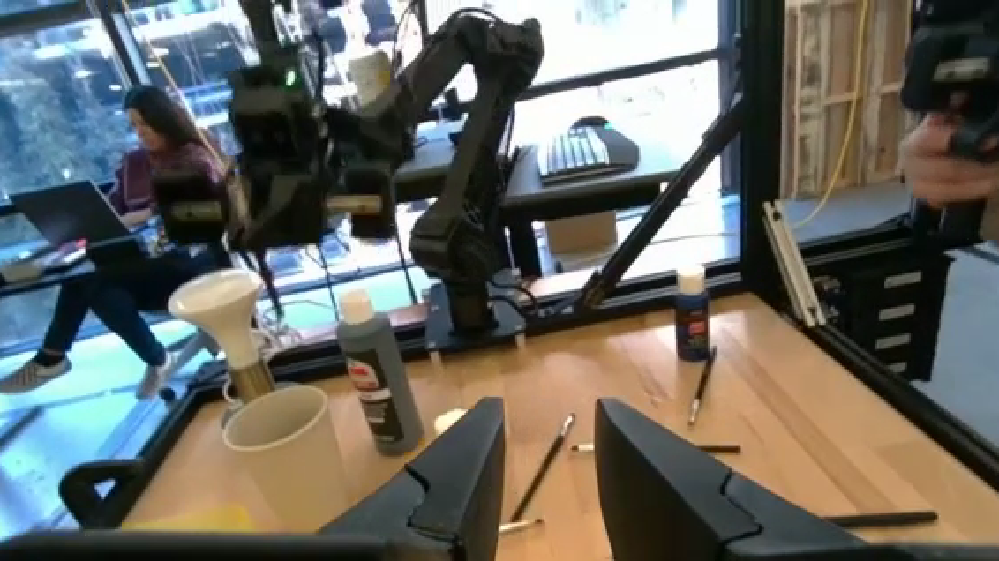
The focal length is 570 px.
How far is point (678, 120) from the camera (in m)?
3.447
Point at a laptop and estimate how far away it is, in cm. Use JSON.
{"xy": [71, 212], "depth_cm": 209.8}
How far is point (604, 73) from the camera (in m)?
3.296
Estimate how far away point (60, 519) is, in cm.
200.6
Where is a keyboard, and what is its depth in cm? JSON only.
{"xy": [585, 152], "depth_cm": 120.6}
